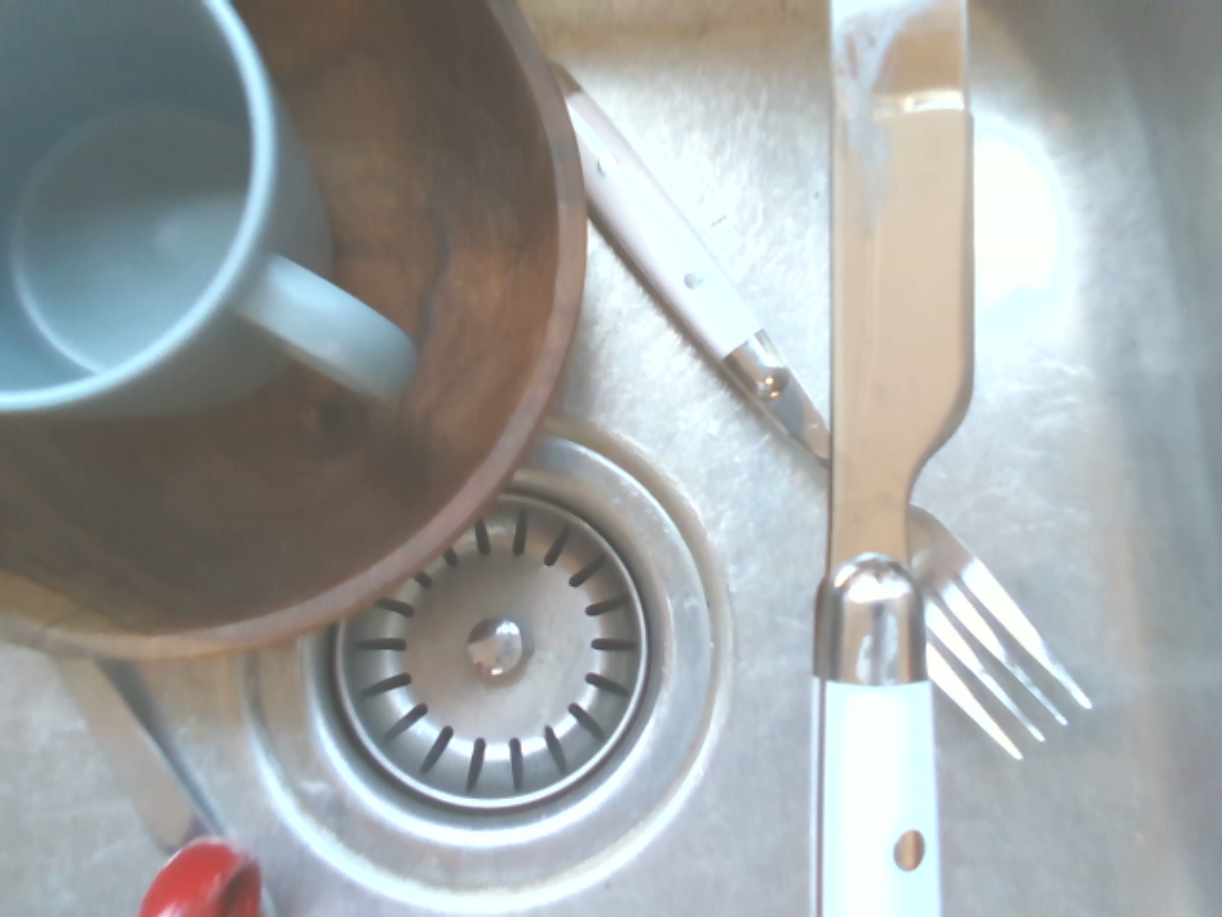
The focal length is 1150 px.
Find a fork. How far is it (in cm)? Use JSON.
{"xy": [634, 211], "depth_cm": 28.5}
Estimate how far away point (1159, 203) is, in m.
0.28
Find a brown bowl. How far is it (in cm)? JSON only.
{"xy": [235, 526], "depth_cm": 27.2}
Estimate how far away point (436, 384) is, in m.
0.28
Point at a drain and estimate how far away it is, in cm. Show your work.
Pixel: (493, 677)
Endpoints: (382, 766), (627, 571)
Apparent size = √((627 - 382)² + (766 - 571)²) = 313 px
Physical size ≈ 7.7 cm
Distance = focal length · physical size / apparent size = 1150 · 7.7 / 313 = 28.3 cm
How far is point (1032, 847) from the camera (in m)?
0.28
